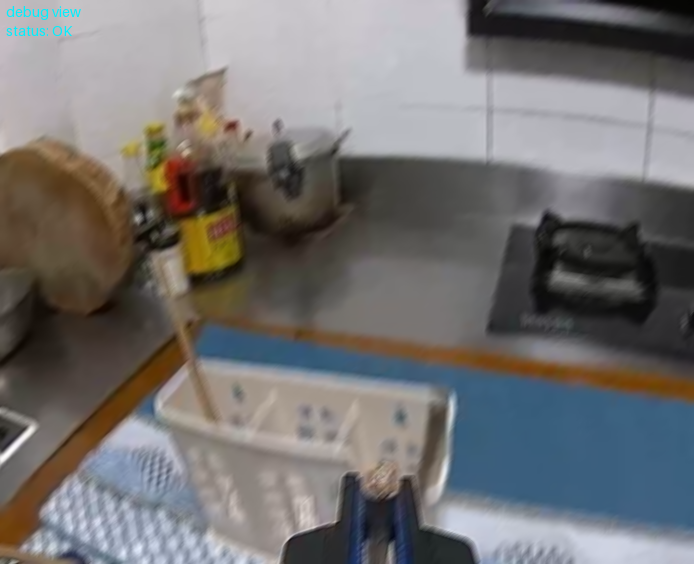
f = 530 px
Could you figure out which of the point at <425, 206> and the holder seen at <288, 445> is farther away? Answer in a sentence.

Of the point at <425, 206> and the holder seen at <288, 445>, the one with the larger depth is the point at <425, 206>.

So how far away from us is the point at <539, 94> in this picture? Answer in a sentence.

The point at <539, 94> appears at a camera distance of 0.952 meters.

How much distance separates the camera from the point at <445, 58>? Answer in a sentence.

Seen from the camera, the point at <445, 58> lies at a depth of 0.990 meters.

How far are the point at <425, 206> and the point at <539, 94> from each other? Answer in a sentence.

distance from the point at <425, 206> to the point at <539, 94> is roughly 0.345 meters

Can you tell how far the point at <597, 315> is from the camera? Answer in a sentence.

The range from the camera to the point at <597, 315> is 0.705 meters.

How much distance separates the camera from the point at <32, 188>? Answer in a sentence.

From the lens, the point at <32, 188> is about 0.748 meters away.

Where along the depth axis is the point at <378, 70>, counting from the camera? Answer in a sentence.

Measured from the camera, the point at <378, 70> is 1.050 meters away.

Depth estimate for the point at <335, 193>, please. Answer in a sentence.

The point at <335, 193> is at a depth of 1.066 meters.

